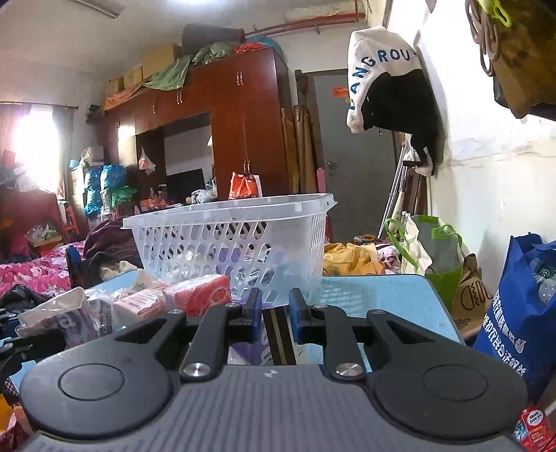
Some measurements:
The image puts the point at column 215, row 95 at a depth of 8.1 ft.
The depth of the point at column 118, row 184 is 9.3 ft.
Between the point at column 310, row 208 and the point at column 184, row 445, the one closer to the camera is the point at column 184, row 445.
